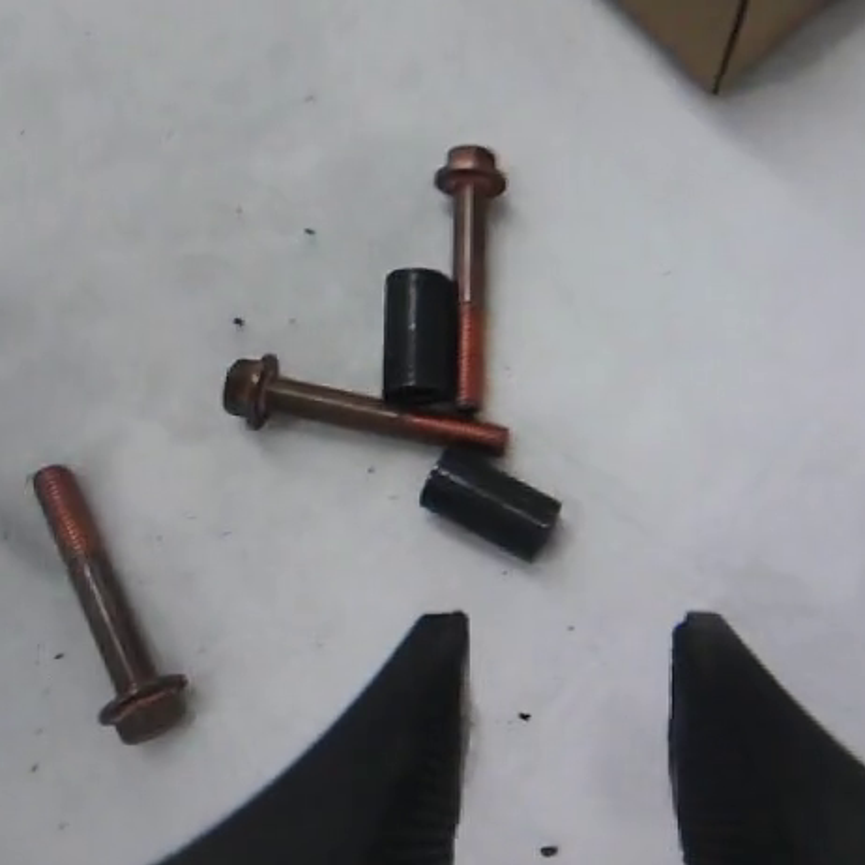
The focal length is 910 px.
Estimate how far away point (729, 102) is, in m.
0.29
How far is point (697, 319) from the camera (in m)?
0.27
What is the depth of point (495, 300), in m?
0.27
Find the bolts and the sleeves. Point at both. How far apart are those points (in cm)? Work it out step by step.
Bolts: pixel (469, 281), depth ~ 26.1 cm
Sleeves: pixel (493, 502), depth ~ 24.2 cm
Offset across the image ~ 6.2 cm
Depth offset = 26.1 - 24.2 = 1.9 cm
Distance = sqrt(offset across the image**2 + depth offset**2) = sqrt(6.2**2 + 1.9**2) = 6.5 cm
